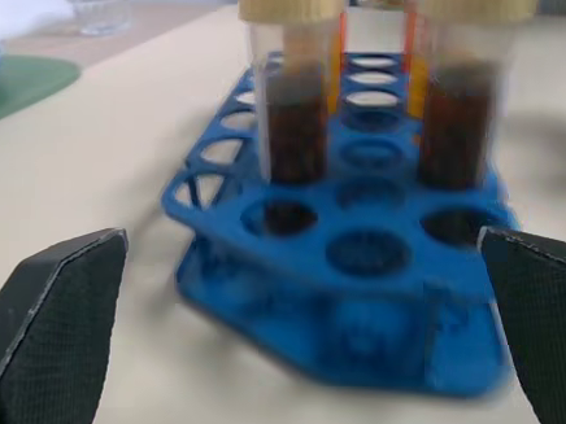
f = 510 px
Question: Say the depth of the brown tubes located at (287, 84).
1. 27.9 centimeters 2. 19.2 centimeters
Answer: 2

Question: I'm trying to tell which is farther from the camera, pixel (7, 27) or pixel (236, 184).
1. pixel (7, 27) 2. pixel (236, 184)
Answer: 1

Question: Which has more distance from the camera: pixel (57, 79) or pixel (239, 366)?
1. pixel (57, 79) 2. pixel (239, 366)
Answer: 1

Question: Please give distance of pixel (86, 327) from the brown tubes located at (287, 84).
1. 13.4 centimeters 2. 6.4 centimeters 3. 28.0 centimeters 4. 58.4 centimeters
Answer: 1

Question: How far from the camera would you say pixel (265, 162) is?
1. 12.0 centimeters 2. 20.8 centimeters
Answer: 2

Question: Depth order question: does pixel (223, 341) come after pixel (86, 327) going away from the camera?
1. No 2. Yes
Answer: 2

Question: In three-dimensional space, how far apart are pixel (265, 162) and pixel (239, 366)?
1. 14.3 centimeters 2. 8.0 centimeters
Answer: 2

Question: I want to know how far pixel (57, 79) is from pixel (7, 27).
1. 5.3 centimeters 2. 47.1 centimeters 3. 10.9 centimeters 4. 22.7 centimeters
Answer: 4

